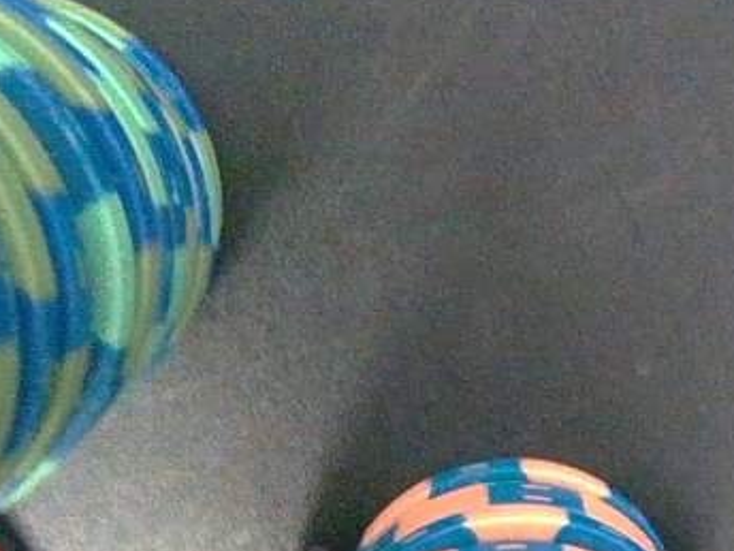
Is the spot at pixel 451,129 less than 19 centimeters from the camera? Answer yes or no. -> Yes
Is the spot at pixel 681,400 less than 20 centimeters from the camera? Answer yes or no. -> Yes
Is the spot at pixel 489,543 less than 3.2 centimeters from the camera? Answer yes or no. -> No
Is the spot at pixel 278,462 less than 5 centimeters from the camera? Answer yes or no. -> No
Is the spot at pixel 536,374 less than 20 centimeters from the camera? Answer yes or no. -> Yes
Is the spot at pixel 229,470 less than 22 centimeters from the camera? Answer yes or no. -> Yes
